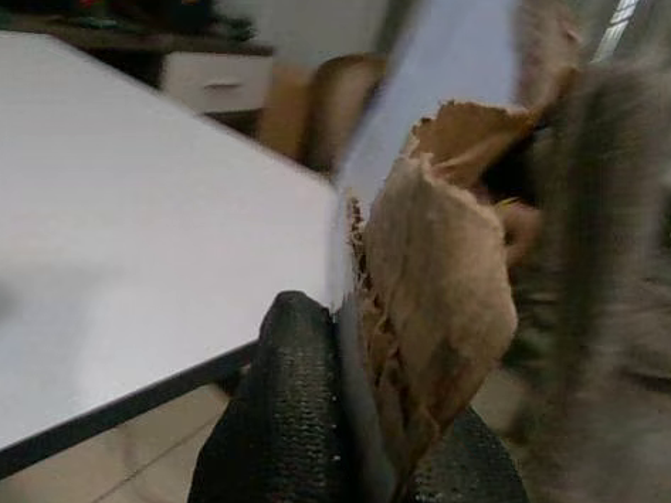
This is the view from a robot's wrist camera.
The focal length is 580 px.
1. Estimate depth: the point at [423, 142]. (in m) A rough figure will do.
It's about 0.06 meters away.
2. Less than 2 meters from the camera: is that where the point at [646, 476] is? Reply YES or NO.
YES
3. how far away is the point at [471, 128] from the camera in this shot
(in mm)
That's 67 millimeters.
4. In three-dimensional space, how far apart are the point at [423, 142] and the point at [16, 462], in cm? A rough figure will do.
I get 22 centimeters.
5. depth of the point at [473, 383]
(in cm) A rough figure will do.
Roughly 6 centimeters from the viewpoint.
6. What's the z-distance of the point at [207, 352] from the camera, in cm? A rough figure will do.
It's roughly 29 centimeters from the lens.
